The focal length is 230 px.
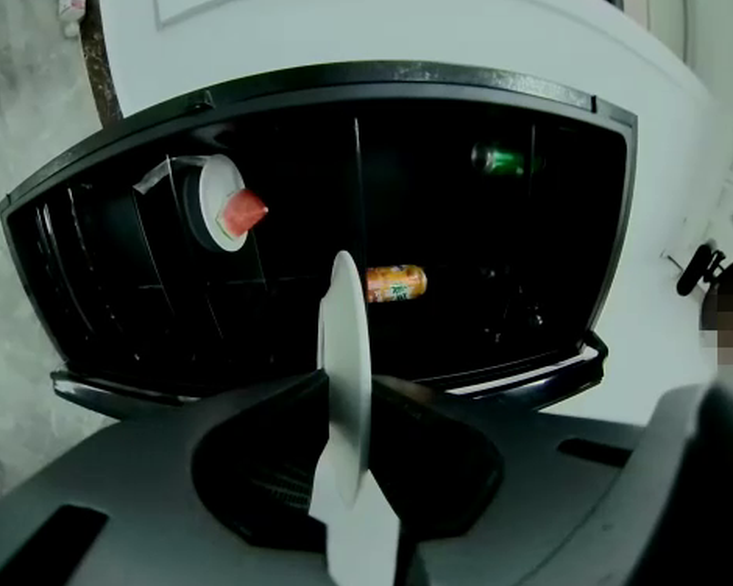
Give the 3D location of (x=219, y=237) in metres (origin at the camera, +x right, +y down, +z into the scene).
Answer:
(-0.203, -0.073, 0.281)

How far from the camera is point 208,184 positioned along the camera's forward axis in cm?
24.6

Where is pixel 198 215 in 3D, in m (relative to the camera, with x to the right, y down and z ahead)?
(-0.211, -0.094, 0.242)

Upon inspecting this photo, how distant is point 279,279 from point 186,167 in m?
0.314

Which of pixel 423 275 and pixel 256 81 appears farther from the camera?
pixel 423 275

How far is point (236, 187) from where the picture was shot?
0.323 m

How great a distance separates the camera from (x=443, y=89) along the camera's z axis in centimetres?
14.6

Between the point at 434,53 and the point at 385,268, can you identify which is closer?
the point at 434,53

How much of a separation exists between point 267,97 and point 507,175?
0.352 metres

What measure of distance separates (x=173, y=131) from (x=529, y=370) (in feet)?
1.657

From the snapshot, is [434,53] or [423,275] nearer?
[434,53]

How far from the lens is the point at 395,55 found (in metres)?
0.131

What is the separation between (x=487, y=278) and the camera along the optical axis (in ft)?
1.452

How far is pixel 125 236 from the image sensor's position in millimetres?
373

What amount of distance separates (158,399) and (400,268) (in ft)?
1.467

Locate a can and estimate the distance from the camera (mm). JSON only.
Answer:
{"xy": [395, 282], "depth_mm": 403}

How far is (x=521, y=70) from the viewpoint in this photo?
0.457 ft

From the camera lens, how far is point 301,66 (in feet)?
0.416
